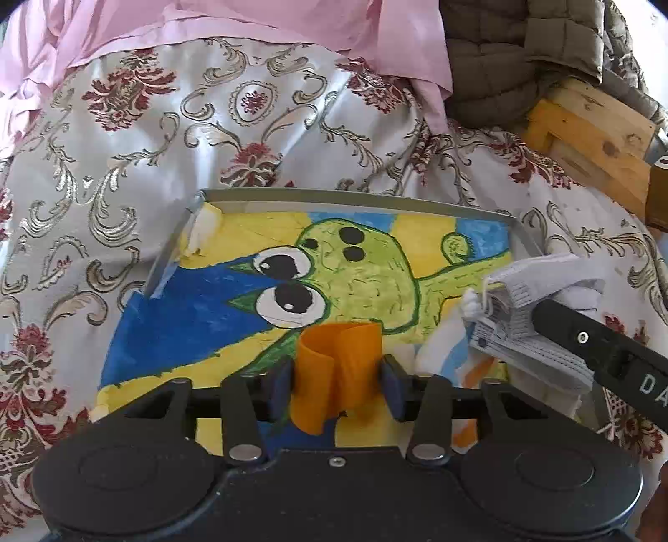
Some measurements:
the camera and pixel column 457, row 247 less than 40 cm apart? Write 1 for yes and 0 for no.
1

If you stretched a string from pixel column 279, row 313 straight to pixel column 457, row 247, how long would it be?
~193 mm

